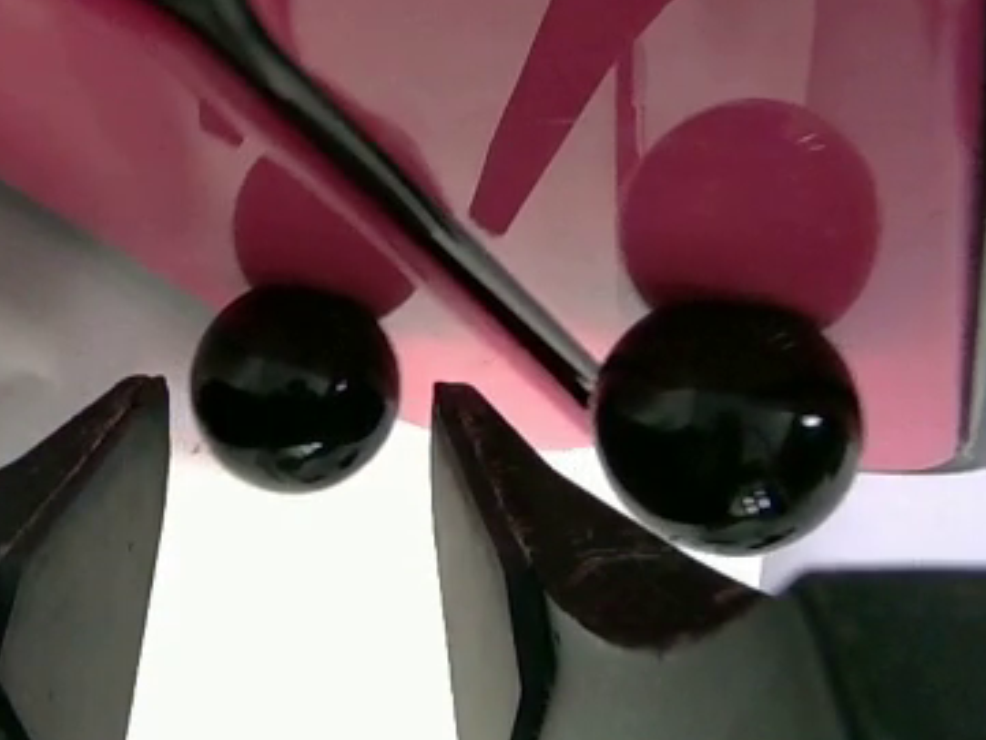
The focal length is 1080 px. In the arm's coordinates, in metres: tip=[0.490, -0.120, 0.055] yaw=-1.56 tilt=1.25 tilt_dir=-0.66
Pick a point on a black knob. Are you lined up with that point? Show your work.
Black knob: at (727, 424)
Where the gripper would land if it went straight down: (296, 403)
Error right in the image ≈ -0.008 m (measured parallel to the ground, though from here the point appears right of the landing spot)
Error up in the image ≈ 0.003 m
Image right, in the arm's axes = (cos(yaw), sin(yaw)) = (cos(-1.56), sin(-1.56)) = (0.011, -1.000)
Image up, in the arm's axes = (-sin(yaw), cos(yaw)) = (1.000, 0.011)
Move = error right × image right + error up × image up = -0.008 × (0.011, -1.000) + 0.003 × (1.000, 0.011) = (0.003, 0.008) m
New position = tip + move = (0.490, -0.120) + (0.003, 0.008) = (0.493, -0.112) m
Distance to move = √(0.003² + 0.008²) = 0.009 m
Lined up (within 0.02 m)? 0.009 < 0.02, so yes
